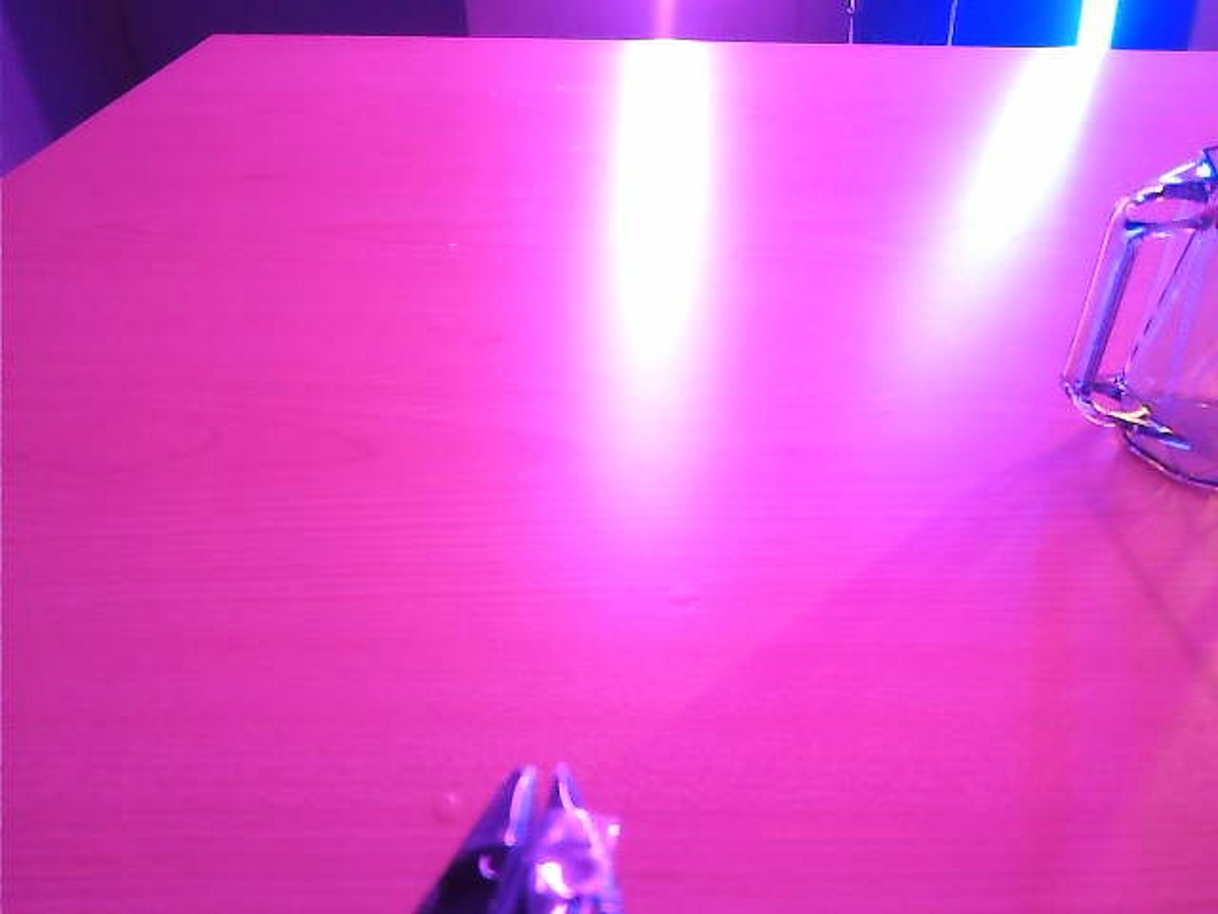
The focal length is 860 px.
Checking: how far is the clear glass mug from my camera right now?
12.2 inches.
